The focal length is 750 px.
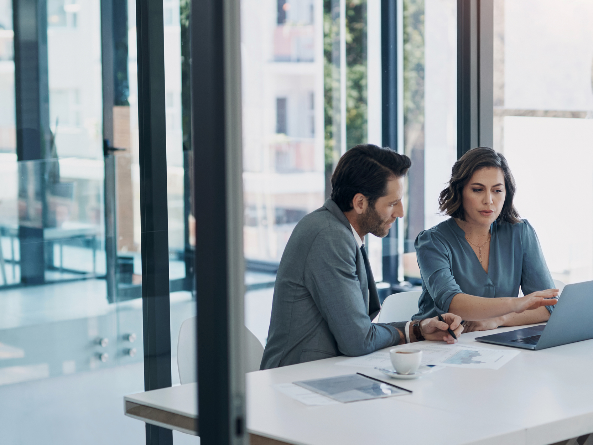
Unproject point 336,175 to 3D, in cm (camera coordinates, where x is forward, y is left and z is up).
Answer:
(263, -14, 17)

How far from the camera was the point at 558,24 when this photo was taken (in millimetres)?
4434

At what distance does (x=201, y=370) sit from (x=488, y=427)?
31.3 inches

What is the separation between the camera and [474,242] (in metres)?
2.98

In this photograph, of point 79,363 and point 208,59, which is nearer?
point 208,59

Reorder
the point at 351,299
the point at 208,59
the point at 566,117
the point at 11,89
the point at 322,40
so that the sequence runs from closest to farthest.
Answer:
the point at 208,59, the point at 351,299, the point at 11,89, the point at 322,40, the point at 566,117

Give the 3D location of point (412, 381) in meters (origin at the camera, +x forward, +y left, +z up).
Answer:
(1.98, -0.31, -0.42)

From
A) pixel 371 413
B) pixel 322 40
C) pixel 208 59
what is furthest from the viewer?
pixel 322 40

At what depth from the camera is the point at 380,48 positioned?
4.04 m

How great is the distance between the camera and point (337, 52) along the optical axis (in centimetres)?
388

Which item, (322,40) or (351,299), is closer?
(351,299)

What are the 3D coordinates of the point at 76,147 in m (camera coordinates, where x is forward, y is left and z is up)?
(2.86, 0.82, 0.28)

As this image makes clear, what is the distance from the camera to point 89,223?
2.92m

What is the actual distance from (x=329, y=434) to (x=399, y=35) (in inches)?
116

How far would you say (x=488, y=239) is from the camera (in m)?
2.99

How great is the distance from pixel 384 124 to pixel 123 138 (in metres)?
1.66

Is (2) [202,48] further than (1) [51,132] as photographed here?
No

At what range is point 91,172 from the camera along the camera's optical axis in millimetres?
2899

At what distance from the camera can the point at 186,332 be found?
250cm

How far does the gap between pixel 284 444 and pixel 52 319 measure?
153cm

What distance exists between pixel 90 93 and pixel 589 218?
323 cm

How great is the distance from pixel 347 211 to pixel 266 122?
47.9 inches

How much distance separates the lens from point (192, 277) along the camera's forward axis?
121 inches
